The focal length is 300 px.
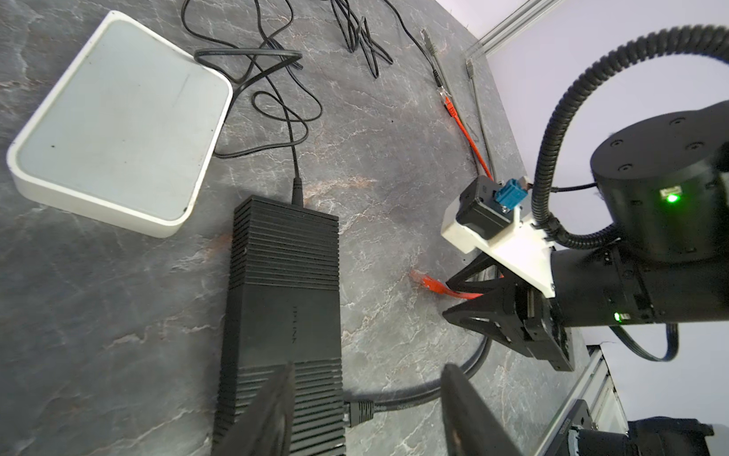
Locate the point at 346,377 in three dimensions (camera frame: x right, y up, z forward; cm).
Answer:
(-1.3, -10.1, 22.2)

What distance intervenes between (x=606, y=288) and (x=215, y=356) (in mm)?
256

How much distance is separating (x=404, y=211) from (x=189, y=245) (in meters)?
0.209

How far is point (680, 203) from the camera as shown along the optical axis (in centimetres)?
15.3

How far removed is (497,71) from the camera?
0.765 metres

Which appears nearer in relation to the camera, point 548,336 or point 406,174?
point 548,336

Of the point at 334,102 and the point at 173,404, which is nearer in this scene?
the point at 173,404

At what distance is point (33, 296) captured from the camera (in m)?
0.128

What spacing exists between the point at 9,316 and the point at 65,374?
0.031 meters

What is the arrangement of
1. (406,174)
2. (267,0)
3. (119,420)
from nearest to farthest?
(119,420) < (267,0) < (406,174)

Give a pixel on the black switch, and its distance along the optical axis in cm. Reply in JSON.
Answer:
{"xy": [284, 284], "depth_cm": 18.0}

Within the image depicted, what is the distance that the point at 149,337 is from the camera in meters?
0.152

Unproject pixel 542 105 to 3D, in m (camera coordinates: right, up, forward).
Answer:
(0.416, 0.270, 0.697)

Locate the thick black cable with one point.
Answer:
[390, 402]

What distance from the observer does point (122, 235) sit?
0.506ft

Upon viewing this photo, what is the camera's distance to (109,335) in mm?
142

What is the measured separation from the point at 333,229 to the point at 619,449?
0.442 meters

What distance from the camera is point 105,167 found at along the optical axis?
0.454 ft

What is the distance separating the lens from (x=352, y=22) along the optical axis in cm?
36.0
